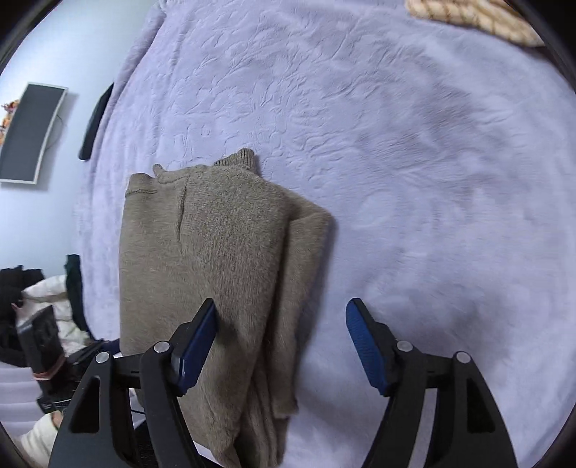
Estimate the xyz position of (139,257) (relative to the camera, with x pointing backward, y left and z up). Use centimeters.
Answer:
(-16.9, 13.0, -1.2)

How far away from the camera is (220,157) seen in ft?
0.572

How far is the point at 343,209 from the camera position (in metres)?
0.121

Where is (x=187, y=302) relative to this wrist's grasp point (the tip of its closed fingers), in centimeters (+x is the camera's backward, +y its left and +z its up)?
(-1.1, 6.8, -0.4)

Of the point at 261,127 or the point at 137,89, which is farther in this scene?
the point at 137,89

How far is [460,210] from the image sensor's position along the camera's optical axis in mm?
91

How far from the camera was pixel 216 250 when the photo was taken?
0.405ft

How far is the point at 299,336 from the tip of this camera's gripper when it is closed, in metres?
0.023

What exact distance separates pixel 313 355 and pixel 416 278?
0.076m

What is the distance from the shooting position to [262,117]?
15.4 centimetres

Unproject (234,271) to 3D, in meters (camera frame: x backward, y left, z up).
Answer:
(-0.118, 0.027, -0.015)

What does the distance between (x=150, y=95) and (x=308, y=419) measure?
50.3 centimetres

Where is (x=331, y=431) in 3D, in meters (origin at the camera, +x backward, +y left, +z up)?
(-0.110, -0.034, -0.129)

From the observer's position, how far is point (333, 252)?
122mm

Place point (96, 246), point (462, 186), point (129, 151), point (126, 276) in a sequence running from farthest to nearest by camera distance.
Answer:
point (96, 246) → point (129, 151) → point (126, 276) → point (462, 186)

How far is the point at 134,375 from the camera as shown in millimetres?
60

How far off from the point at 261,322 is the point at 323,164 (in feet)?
0.327

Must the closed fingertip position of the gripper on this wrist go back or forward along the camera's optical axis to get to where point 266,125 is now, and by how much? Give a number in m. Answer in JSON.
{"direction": "forward", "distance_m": 0.023}

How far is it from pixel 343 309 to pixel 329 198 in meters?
0.064

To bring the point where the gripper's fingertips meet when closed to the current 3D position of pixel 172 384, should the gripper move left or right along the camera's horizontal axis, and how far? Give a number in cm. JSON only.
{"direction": "left", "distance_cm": 4.0}

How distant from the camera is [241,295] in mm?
115

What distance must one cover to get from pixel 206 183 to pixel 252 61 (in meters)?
0.155

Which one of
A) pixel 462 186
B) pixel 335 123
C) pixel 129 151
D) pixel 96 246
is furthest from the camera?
pixel 96 246

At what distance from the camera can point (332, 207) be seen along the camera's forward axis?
0.124m

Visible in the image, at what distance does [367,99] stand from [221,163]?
0.114 metres

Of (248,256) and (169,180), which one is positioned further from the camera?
(169,180)

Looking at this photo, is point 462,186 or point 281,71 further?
point 281,71
